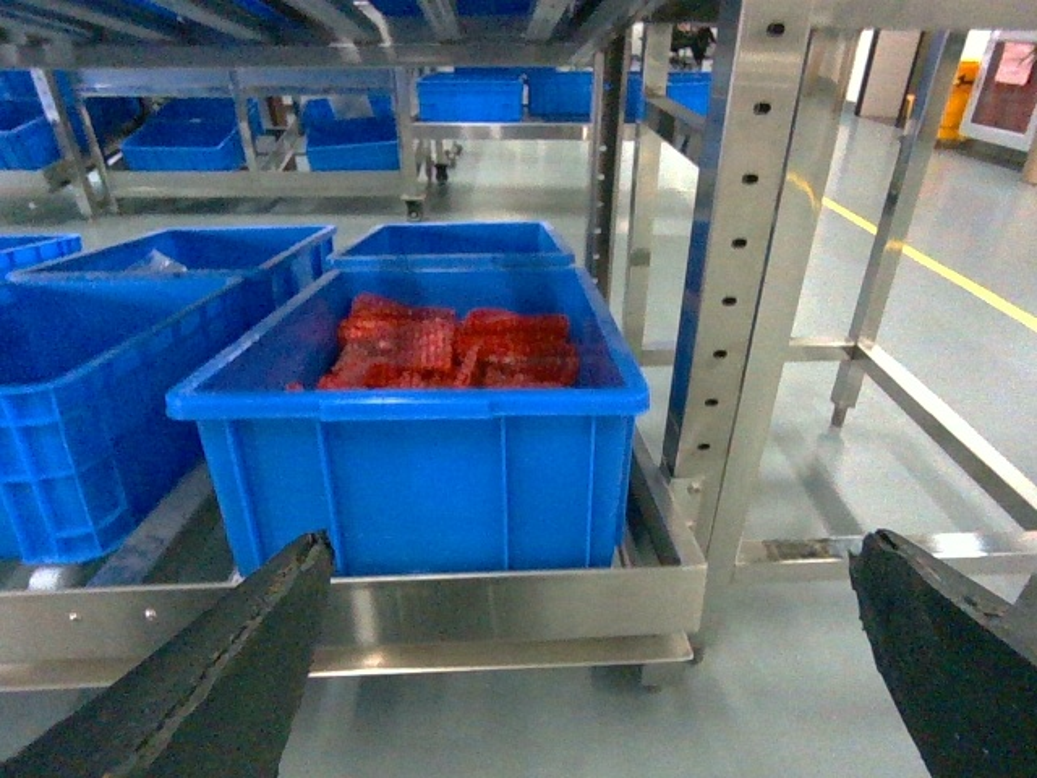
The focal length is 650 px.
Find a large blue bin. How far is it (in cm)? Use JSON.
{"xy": [279, 260], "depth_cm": 96.5}
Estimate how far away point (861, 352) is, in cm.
127.0
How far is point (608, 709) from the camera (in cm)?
80.2
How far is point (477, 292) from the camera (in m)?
0.896
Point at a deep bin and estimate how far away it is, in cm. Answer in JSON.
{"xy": [426, 478], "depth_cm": 49.0}
